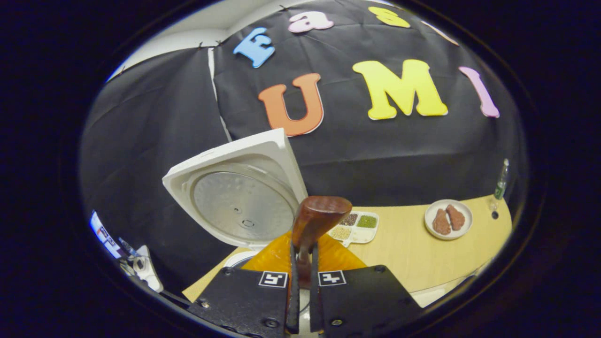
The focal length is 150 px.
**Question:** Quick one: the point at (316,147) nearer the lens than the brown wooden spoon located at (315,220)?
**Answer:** No.

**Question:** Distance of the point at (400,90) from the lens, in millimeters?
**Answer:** Looks like 409 mm.

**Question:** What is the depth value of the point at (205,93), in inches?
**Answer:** Its depth is about 23.0 in.

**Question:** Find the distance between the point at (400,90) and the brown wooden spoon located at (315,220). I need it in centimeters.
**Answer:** It's about 63.8 cm.

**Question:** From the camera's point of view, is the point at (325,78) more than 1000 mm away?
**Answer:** No.

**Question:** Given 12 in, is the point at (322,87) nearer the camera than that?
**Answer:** No.

